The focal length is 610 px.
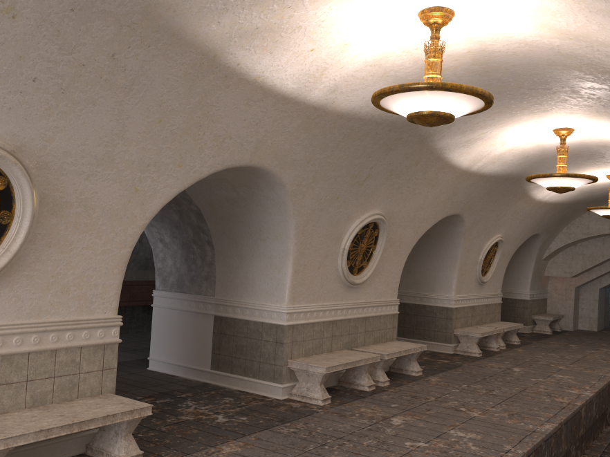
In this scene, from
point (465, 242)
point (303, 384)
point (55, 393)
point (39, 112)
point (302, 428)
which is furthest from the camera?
point (465, 242)

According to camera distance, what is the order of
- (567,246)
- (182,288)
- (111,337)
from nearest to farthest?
1. (111,337)
2. (182,288)
3. (567,246)

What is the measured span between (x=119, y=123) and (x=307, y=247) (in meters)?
3.66

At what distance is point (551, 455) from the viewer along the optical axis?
7281 mm

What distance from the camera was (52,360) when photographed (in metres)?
5.33

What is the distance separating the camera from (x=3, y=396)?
196 inches

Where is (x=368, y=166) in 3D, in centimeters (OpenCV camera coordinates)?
(85, -83, 824)

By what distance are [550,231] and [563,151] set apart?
348 inches

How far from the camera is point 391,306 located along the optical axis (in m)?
10.6

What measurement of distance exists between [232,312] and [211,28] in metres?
4.69

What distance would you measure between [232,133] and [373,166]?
2774mm

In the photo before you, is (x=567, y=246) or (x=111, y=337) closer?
(x=111, y=337)

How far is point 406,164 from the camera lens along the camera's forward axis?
881 cm

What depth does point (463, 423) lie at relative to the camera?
7331 mm

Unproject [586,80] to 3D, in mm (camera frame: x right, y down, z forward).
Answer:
(2942, -1545, 6377)

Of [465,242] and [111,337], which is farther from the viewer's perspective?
[465,242]

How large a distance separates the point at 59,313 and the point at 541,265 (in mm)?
16169

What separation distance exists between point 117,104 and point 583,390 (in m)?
8.43

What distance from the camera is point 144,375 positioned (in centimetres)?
903

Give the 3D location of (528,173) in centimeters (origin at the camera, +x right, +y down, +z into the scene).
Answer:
(431, -106, 1175)

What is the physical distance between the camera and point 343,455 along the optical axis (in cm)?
589

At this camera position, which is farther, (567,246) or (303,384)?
(567,246)

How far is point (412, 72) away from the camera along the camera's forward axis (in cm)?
645
